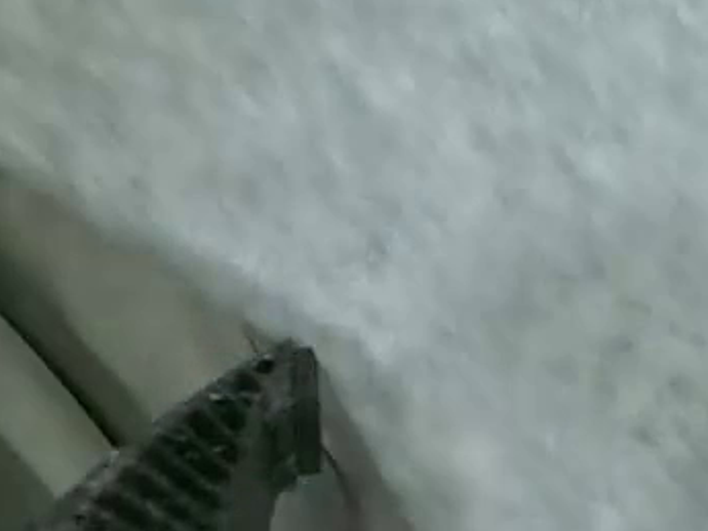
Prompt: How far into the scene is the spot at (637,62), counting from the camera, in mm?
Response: 172 millimeters

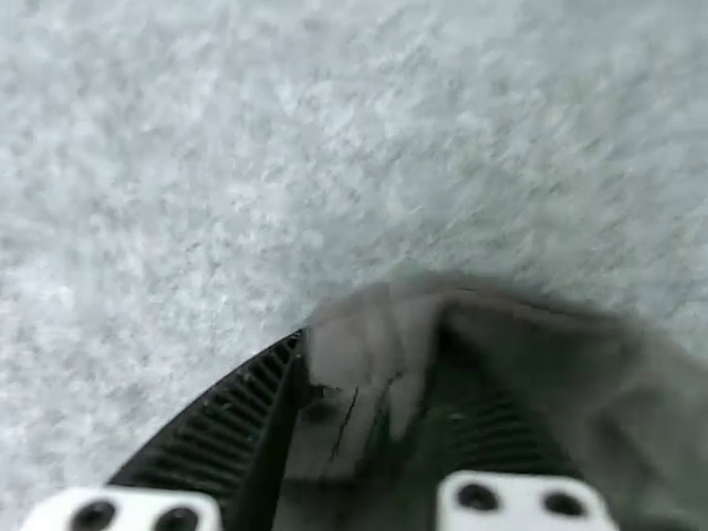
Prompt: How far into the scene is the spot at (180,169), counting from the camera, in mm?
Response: 113 millimeters

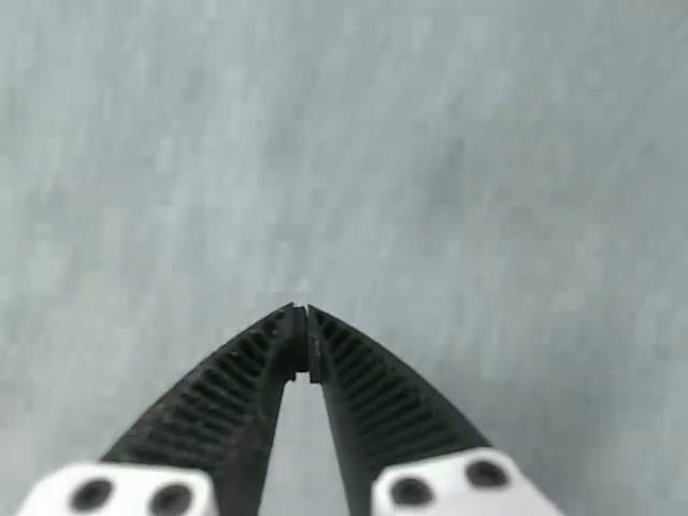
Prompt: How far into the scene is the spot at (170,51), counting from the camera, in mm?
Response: 169 millimeters

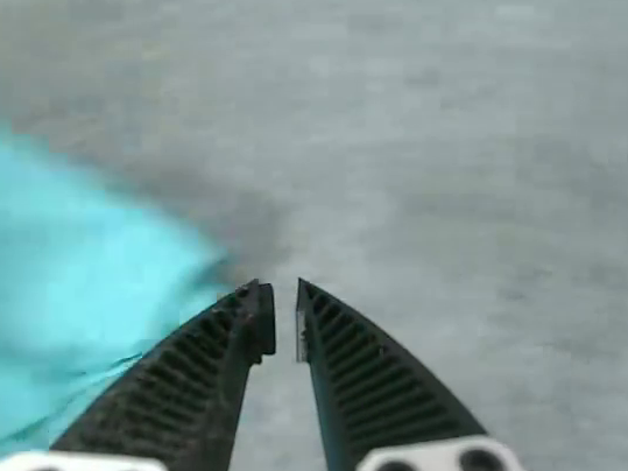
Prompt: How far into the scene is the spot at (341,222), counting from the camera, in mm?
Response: 219 millimeters

